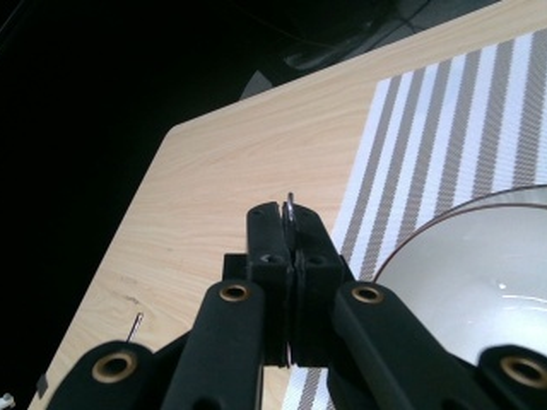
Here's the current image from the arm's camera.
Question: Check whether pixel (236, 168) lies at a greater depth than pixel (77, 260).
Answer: no

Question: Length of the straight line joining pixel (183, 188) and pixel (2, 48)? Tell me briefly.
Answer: About 86.4 centimetres.

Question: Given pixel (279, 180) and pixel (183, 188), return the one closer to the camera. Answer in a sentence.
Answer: Pixel (279, 180) is in front.

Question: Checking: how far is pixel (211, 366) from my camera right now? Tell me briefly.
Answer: Roughly 5.4 centimetres from the viewpoint.

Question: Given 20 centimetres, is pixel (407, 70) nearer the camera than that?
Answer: no

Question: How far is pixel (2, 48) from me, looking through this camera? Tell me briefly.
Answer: 98.6 centimetres or so.

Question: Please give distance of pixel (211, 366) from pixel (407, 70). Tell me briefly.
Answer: Around 37.5 centimetres, point to point.

